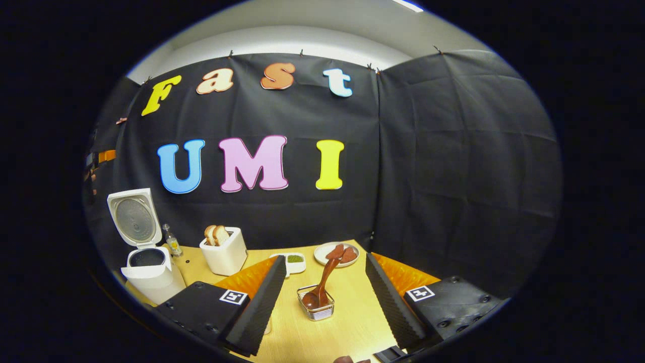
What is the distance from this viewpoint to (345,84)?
847mm

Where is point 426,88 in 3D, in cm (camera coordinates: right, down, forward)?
(59.3, -63.0, 61.9)

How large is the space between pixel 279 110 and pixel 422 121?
0.78 m

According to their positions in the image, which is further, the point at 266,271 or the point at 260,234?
the point at 260,234

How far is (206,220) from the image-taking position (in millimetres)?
698

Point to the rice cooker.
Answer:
(146, 262)

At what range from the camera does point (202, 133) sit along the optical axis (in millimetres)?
644

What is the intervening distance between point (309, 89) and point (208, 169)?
74.9 centimetres

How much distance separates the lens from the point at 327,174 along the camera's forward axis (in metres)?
0.88

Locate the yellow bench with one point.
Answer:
[347,322]

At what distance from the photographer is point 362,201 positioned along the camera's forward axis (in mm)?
968

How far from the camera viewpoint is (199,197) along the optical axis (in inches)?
26.72

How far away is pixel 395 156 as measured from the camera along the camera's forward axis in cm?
88.8

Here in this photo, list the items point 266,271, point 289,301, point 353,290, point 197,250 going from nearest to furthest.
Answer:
point 266,271
point 289,301
point 353,290
point 197,250

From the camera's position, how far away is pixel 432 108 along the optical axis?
0.62 metres

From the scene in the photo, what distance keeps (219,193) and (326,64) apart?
1.12 meters

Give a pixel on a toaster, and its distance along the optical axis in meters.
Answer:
(224, 252), 0.444 meters

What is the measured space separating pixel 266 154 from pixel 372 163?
0.63 m

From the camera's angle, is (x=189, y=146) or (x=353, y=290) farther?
(x=189, y=146)

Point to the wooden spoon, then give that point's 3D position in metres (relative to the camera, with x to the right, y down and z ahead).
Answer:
(322, 285), at (-0.002, 0.297, 0.346)

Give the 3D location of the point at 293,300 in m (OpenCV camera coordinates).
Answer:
(-0.095, 0.413, 0.379)

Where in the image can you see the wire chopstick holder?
(317,312)

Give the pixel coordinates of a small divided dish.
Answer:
[292,262]
